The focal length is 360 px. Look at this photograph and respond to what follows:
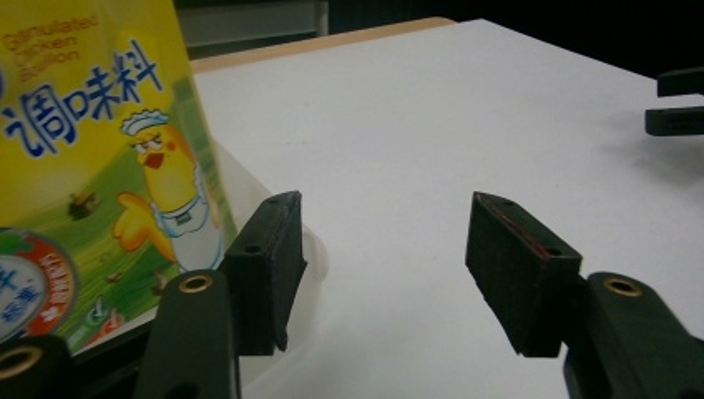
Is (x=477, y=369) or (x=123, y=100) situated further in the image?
(x=477, y=369)

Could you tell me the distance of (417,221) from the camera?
25.2cm

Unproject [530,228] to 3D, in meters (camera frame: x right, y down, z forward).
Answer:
(0.041, 0.007, 0.082)

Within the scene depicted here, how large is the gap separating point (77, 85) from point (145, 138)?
0.095 ft

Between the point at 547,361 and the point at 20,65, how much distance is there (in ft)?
0.799

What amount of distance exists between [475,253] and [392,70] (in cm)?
37.9

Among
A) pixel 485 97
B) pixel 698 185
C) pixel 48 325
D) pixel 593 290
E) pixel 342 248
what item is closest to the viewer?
pixel 593 290

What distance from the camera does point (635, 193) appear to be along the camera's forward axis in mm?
288

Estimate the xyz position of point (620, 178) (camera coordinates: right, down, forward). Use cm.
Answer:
(22.6, -1.8, 30.1)

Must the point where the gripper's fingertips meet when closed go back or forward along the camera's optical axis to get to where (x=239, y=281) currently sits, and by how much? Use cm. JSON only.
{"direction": "back", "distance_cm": 4.0}

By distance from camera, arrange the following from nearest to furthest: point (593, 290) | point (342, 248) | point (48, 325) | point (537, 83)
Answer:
point (593, 290)
point (48, 325)
point (342, 248)
point (537, 83)

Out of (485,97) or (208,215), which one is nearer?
(208,215)

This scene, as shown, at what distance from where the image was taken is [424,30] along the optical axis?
21.88 inches

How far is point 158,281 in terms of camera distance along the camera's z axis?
0.144m

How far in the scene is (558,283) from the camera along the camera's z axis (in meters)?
0.071

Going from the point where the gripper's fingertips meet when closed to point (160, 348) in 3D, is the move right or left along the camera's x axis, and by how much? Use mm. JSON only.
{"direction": "left", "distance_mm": 38}

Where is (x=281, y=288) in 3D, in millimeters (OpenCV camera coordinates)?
(-16, 20, 80)

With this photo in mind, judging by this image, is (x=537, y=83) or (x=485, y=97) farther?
(x=537, y=83)

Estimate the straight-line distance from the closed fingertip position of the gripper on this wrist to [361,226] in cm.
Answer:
13.3

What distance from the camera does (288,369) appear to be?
6.83 inches

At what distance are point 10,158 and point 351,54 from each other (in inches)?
16.49

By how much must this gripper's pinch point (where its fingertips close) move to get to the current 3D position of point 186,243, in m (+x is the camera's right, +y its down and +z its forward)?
(-0.082, 0.012, 0.044)

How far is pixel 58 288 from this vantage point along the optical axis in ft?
0.383

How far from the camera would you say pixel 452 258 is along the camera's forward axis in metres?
0.230

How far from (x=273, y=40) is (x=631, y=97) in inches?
59.35

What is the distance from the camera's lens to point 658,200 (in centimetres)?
28.3
